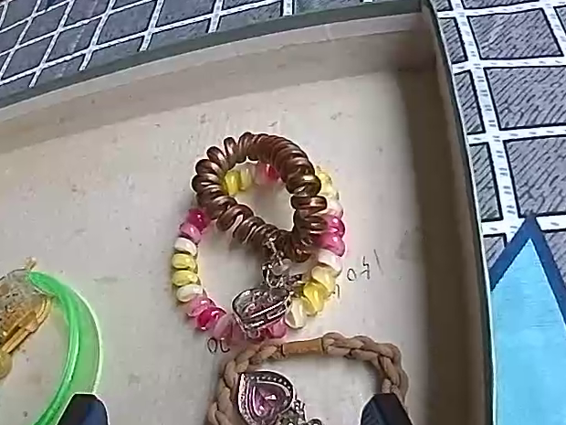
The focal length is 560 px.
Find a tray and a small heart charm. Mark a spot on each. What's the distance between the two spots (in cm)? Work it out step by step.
Tray: at (76, 175), depth ≈ 25.9 cm
Small heart charm: at (264, 394), depth ≈ 16.4 cm
Offset across the image ≈ 11.6 cm
Depth offset = 25.9 - 16.4 = 9.5 cm
Straight-line distance = sqrt(offset across the image^2 + depth offset^2) = sqrt(11.6^2 + 9.5^2) = 15.0 cm
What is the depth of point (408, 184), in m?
0.187
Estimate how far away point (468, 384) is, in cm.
14.6
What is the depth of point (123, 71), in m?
0.243
